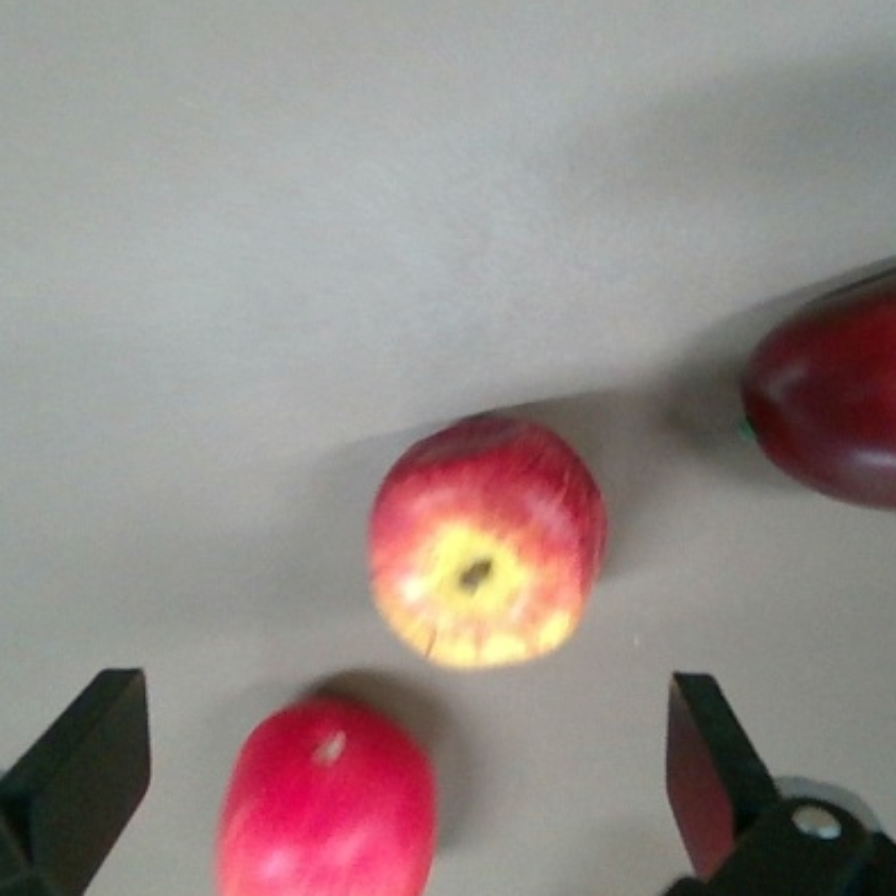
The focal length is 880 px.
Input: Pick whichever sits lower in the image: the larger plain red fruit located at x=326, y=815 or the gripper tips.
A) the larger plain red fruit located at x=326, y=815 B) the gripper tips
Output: A)
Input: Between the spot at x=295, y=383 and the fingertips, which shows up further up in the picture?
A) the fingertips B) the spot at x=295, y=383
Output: B)
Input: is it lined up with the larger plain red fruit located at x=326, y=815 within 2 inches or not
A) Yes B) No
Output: B)
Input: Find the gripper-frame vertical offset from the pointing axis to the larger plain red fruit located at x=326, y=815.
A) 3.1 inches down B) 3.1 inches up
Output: A)
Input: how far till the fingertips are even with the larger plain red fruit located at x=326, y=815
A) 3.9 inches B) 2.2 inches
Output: A)
